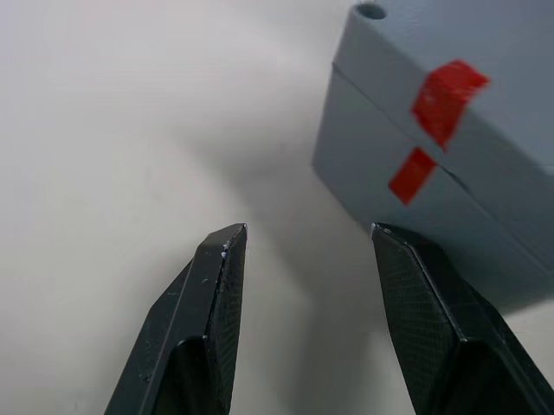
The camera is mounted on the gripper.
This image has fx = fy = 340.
- camera to the surface at (x=492, y=150) distance pls
- approximately 6.4 centimeters
- camera to the surface at (x=470, y=209) distance pls
- approximately 7.4 centimeters
- camera to the surface at (x=486, y=282) distance pls
- approximately 7.9 centimeters
- camera to the surface at (x=160, y=328) distance pls
- approximately 6.1 centimeters
- camera to the surface at (x=419, y=343) distance pls
- approximately 6.7 centimeters
- camera to the surface at (x=185, y=322) distance pls
- approximately 6.0 centimeters
- From the camera, how far is the surface at (x=355, y=186)?
- approximately 10.5 centimeters
- How far does the surface at (x=355, y=186) sit from the surface at (x=486, y=282)?
- approximately 4.3 centimeters
